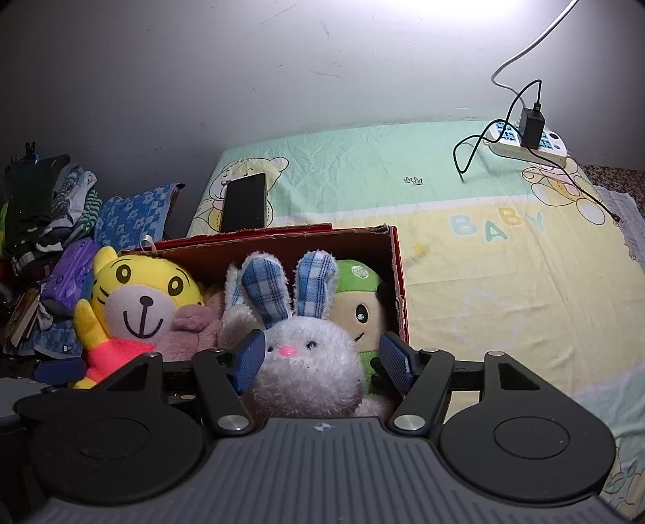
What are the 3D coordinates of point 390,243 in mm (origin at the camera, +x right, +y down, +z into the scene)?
(53, -14, 236)

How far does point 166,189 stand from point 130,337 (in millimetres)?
460

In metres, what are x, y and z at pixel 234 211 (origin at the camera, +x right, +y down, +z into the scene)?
(-0.143, -0.079, 0.461)

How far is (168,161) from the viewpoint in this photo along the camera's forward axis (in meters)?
0.629

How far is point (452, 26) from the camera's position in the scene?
15.27 inches

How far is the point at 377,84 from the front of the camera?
506 millimetres

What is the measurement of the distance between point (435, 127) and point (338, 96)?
206 mm

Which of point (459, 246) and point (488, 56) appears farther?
point (488, 56)

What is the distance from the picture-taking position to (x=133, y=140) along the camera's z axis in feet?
1.863

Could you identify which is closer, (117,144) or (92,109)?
(92,109)

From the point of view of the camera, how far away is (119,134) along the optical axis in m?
0.547

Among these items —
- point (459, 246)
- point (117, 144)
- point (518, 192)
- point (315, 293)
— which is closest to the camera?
point (315, 293)

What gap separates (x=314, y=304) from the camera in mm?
196

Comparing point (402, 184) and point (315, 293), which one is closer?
point (315, 293)

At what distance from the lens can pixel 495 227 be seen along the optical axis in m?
0.374

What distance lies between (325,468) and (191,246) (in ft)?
0.837

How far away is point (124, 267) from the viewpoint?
0.230 m

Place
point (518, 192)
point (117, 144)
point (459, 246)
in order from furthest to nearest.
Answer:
point (117, 144) > point (518, 192) > point (459, 246)

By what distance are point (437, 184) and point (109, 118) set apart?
2.337ft

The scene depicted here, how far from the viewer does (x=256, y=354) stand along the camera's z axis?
4.77 inches

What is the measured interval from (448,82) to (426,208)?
30.7 cm

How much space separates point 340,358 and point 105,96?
2.350 ft

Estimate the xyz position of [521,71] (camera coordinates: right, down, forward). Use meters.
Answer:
(0.416, -0.398, 0.434)
